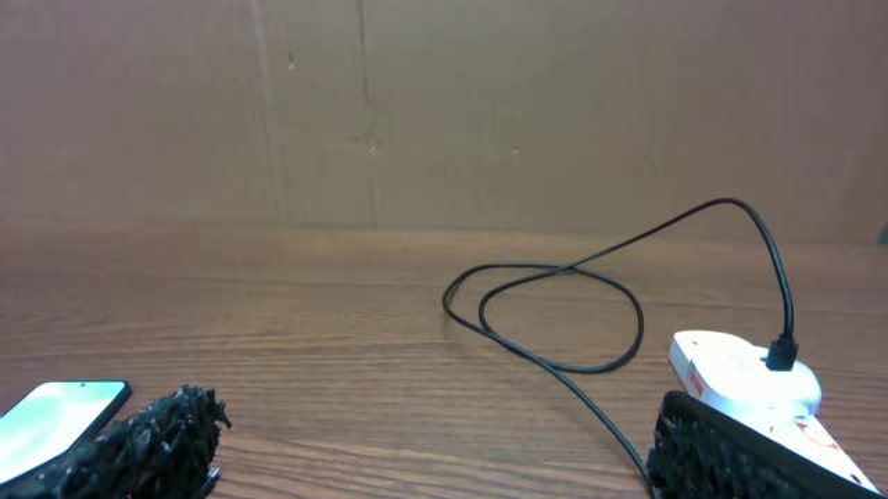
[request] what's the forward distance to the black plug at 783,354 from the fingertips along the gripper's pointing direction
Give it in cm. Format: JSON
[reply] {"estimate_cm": 15.5}
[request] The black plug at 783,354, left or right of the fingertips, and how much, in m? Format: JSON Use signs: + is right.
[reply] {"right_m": 0.213}
